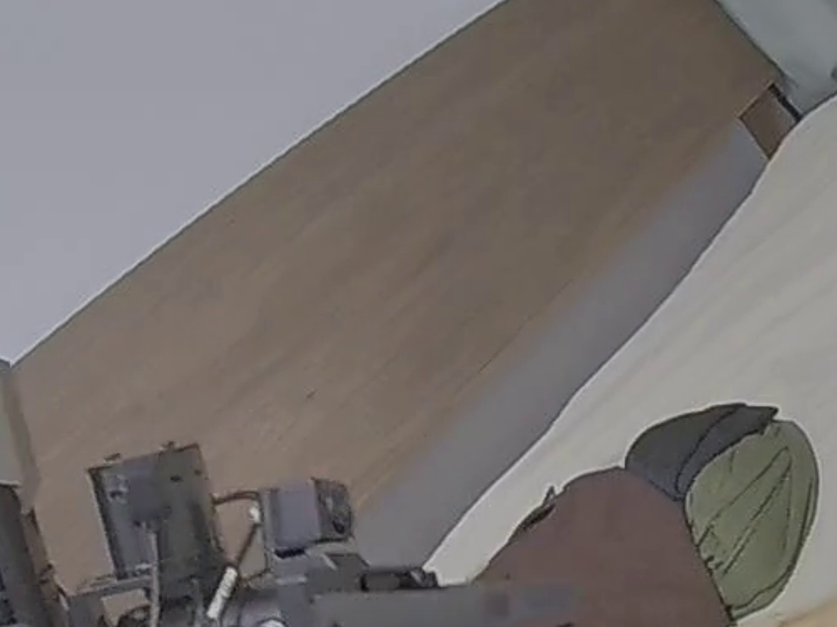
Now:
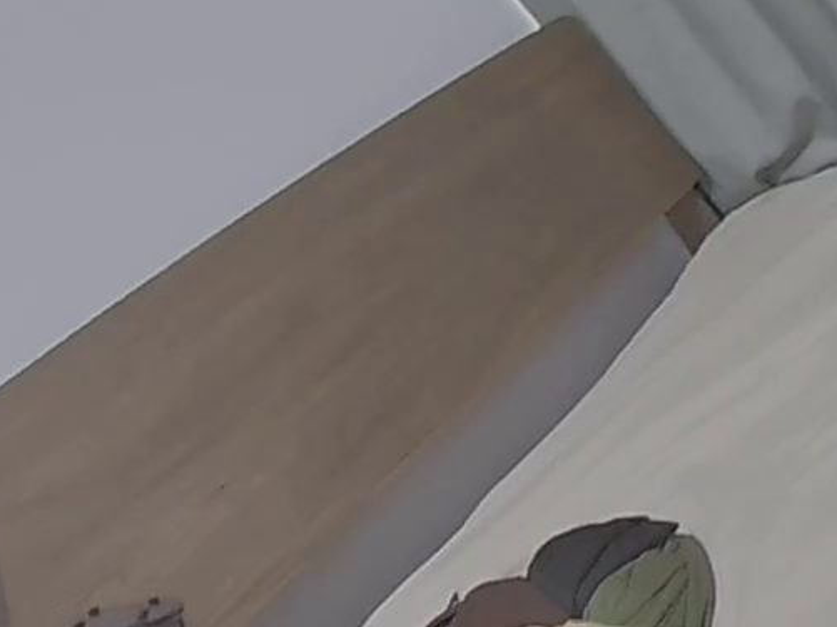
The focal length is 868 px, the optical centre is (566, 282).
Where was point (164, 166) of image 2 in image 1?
[240, 81]
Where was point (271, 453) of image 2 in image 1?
[359, 360]
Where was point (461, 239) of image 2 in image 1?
[540, 144]
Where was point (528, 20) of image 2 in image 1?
out of view
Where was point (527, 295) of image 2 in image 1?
[607, 198]
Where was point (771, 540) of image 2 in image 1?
out of view
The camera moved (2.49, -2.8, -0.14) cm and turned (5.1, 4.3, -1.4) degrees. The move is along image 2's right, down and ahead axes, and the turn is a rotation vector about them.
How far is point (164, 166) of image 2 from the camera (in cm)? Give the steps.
Same point in image 1: (240, 81)
Lens distortion: too large to triangulate
Depth by eye ~ 113.4 cm
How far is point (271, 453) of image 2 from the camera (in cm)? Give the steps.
Same point in image 1: (359, 360)
Lens distortion: too large to triangulate
Depth by eye ~ 103.1 cm
